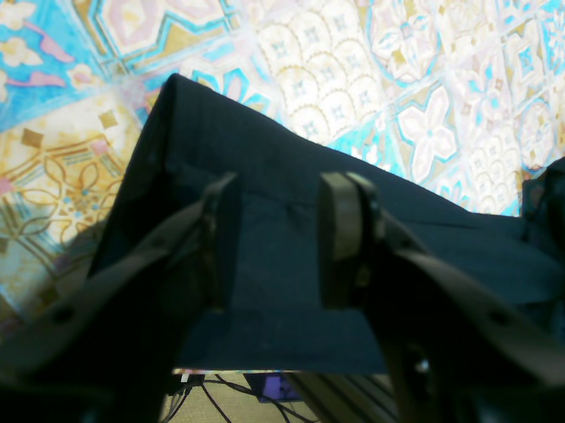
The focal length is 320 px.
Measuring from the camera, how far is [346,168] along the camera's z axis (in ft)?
0.788

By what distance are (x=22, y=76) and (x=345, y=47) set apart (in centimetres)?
19.8

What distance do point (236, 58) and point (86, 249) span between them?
14.0 cm

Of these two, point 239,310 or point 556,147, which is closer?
point 239,310

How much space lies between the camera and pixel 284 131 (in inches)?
7.96

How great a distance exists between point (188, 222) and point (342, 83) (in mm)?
190

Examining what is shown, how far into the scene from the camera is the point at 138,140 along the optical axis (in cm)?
17.5

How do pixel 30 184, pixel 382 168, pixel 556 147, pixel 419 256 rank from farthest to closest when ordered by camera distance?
pixel 556 147, pixel 382 168, pixel 30 184, pixel 419 256

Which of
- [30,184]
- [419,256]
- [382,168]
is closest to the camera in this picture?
[419,256]

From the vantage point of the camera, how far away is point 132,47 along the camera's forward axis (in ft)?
0.565

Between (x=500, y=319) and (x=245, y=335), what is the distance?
0.161m

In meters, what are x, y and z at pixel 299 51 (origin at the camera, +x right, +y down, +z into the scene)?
(0.012, -0.109, 0.218)

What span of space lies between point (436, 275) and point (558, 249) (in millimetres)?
444

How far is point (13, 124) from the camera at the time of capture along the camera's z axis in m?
0.154

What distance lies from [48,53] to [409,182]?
0.852 ft

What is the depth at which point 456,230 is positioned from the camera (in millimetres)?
283

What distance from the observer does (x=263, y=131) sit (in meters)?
0.189

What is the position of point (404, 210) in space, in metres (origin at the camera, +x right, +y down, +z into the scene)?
(0.099, -0.001, 0.256)

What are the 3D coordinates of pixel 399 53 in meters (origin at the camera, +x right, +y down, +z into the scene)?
(0.098, -0.131, 0.263)

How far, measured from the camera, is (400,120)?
27.1 cm

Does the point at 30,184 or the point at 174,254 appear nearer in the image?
the point at 174,254

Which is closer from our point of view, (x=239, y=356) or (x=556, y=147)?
(x=239, y=356)

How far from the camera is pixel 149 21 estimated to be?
175 mm
